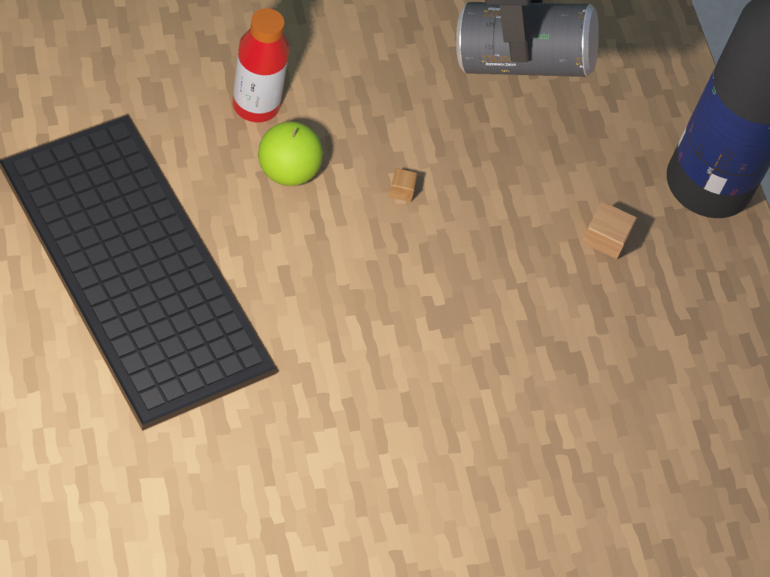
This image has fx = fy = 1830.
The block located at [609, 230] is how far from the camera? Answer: 1.72 metres.
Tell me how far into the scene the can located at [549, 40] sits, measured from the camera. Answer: 1.65 metres.
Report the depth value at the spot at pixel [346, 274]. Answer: 1.69 metres.
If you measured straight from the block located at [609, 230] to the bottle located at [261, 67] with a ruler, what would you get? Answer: 0.36 metres.
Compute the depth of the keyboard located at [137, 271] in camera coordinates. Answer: 1.64 metres.
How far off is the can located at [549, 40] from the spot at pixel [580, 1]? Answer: 0.27 metres.
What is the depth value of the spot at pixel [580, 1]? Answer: 1.90 metres.
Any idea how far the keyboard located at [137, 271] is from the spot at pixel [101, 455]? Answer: 0.18 metres.
